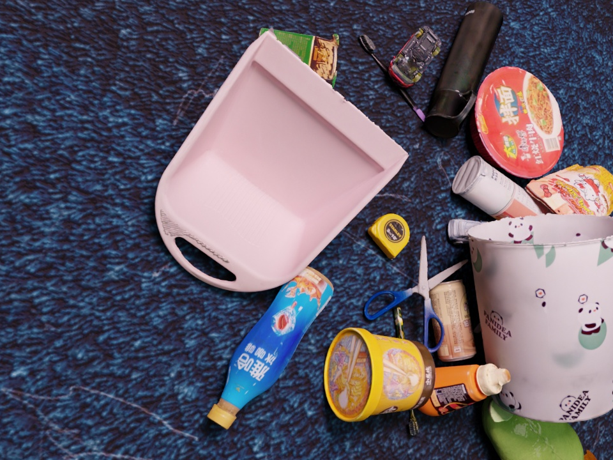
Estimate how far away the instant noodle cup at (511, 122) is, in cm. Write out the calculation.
Edge pixels: (517, 67), (517, 177)
Actual size across the view ≈ 18.9 cm
Size in the image = 177 - 67 = 110 px
Focal length ≈ 590 px
Depth = focal length × actual size / size in the image = 590 × 18.9 / 110 = 101.4 cm
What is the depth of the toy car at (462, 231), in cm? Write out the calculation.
Edge pixels: (448, 222), (484, 222)
Actual size across the view ≈ 5.8 cm
Size in the image = 484 - 448 = 36 px
Depth = focal length × actual size / size in the image = 590 × 5.8 / 36 = 95.1 cm
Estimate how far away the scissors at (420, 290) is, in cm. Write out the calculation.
Edge pixels: (467, 260), (424, 345)
Actual size across the view ≈ 13.8 cm
Size in the image = √((467 - 424)² + (345 - 260)²) = 95 px
Depth = focal length × actual size / size in the image = 590 × 13.8 / 95 = 85.7 cm
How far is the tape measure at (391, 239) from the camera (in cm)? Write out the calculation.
Edge pixels: (378, 217), (403, 248)
Actual size across the view ≈ 5.9 cm
Size in the image = √((403 - 378)² + (248 - 217)²) = 40 px
Depth = focal length × actual size / size in the image = 590 × 5.9 / 40 = 87.0 cm
